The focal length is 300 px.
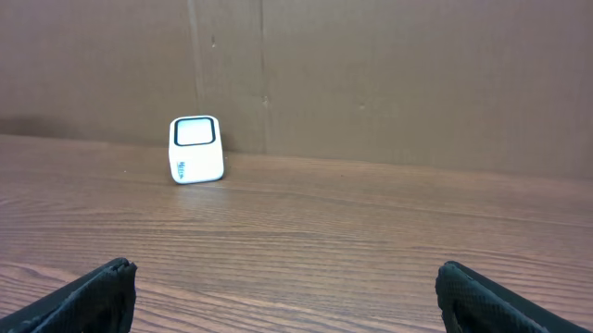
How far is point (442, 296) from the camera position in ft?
0.304

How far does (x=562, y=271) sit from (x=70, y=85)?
949mm

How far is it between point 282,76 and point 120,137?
43.1 centimetres

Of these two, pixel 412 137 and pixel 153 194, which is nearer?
pixel 153 194

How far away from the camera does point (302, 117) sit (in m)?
0.613

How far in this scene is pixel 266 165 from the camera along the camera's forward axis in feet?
1.999

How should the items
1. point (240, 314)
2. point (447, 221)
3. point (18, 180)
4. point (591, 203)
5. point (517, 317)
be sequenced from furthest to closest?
point (18, 180), point (591, 203), point (447, 221), point (240, 314), point (517, 317)

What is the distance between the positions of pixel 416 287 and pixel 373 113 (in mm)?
348

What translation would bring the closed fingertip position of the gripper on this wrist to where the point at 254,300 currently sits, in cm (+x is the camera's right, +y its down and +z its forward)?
(-4.0, 10.5, 21.4)

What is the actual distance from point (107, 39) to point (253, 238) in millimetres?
540

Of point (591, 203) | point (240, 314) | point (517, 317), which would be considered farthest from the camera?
point (591, 203)

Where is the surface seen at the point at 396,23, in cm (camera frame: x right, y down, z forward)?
(17.5, -24.3, 51.1)

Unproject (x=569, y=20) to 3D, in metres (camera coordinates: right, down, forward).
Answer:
(0.430, -0.226, 0.466)

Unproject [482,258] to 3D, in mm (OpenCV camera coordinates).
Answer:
(232, 115, 366)

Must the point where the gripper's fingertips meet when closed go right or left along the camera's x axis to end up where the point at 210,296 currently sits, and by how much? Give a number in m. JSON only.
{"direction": "left", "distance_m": 0.087}

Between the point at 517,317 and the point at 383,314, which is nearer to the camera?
the point at 517,317

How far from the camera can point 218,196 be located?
0.494 m

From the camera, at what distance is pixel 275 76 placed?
0.587 metres

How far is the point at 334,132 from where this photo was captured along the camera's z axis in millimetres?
613

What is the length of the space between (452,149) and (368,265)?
0.351 meters

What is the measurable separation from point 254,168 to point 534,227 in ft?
1.506

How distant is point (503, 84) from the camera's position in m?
0.520

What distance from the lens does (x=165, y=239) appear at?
39.5 centimetres

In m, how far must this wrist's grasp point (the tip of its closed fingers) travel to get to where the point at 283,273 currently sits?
0.265

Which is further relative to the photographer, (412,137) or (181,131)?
(412,137)

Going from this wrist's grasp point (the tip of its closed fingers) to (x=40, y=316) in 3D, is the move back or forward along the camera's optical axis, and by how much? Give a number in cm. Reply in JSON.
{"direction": "back", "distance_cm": 3.5}

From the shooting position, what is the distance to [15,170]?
575 millimetres
